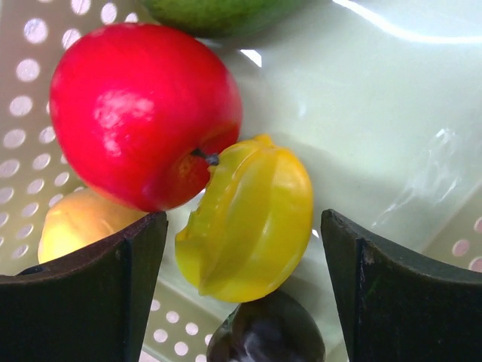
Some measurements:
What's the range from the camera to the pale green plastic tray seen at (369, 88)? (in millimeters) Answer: 145
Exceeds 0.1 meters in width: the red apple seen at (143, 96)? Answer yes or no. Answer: No
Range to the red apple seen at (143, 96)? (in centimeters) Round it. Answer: 10
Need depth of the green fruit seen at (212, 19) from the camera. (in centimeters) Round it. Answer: 11
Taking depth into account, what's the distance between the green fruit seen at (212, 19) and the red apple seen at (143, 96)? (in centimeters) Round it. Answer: 4
